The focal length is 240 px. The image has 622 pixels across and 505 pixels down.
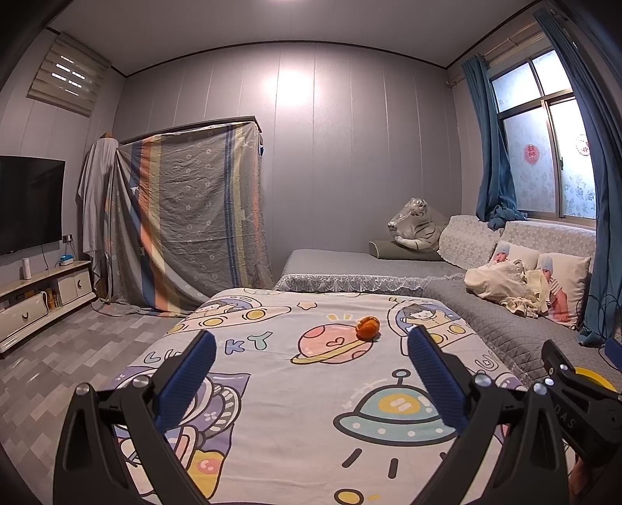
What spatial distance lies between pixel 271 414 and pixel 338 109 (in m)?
2.608

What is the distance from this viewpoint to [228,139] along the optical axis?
5.442 ft

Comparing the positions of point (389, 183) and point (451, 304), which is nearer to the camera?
point (451, 304)

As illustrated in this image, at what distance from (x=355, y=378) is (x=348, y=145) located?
2.334 meters

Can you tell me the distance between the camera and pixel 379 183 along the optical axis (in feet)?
7.499

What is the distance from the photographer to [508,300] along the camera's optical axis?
0.895 metres

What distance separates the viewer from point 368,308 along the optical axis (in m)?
0.630

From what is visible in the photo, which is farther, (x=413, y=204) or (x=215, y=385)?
(x=413, y=204)

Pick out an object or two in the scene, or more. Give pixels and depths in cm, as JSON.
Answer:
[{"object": "cartoon blanket", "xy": [311, 407], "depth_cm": 28.1}, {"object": "orange peel", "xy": [367, 328], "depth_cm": 47.4}]

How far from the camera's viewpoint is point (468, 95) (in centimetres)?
180.1

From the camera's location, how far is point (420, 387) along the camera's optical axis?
30.8cm

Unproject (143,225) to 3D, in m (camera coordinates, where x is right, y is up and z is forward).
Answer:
(-1.509, 0.353, 1.736)

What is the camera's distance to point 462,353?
38.1 cm

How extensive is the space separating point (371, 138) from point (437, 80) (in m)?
1.431

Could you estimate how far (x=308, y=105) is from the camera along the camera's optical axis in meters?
2.091

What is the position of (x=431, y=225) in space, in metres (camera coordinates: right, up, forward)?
(1.202, 0.396, 2.173)

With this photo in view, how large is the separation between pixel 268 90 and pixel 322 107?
617 millimetres

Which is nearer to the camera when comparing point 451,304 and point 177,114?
point 451,304
